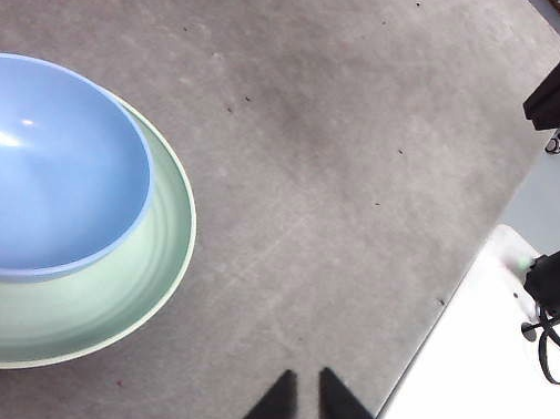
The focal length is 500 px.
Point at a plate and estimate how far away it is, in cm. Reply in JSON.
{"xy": [6, 324], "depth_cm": 25.2}
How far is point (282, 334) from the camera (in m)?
0.36
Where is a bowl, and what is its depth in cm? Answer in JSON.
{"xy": [50, 163], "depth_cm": 28.9}
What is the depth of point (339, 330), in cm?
38.7
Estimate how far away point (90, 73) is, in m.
0.37
